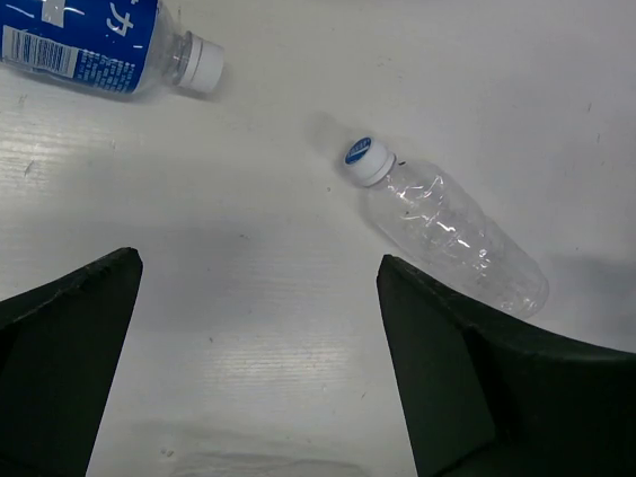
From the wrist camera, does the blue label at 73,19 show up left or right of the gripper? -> left
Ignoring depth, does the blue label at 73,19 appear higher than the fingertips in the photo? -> yes
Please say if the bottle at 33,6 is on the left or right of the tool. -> left
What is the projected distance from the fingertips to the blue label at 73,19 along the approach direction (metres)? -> about 0.119 m
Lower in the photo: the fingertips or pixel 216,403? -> pixel 216,403
